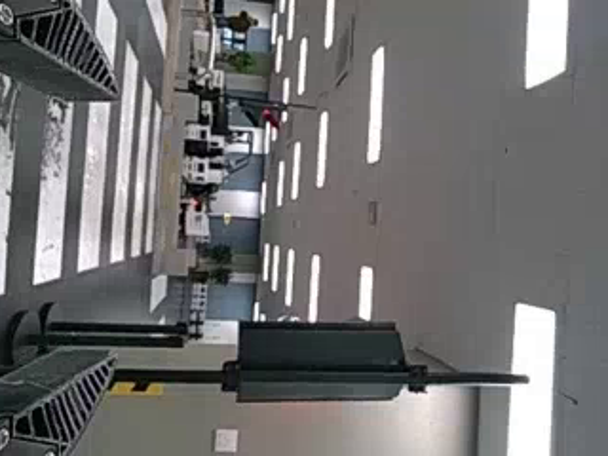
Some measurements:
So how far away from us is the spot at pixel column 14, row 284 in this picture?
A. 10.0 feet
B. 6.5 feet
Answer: B.
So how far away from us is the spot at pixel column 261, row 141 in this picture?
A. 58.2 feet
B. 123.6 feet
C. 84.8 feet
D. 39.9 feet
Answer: D.
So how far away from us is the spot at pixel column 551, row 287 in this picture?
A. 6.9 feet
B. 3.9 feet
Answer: A.
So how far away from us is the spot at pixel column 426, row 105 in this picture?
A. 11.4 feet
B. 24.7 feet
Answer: A.
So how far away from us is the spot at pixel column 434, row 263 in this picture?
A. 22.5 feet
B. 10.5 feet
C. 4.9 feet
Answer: B.
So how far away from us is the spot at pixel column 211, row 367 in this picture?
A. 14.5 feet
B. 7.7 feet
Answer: B.
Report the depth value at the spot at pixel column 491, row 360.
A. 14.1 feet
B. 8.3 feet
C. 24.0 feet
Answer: B.
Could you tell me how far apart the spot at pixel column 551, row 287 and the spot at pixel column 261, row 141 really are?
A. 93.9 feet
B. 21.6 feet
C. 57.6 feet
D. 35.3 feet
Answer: D.
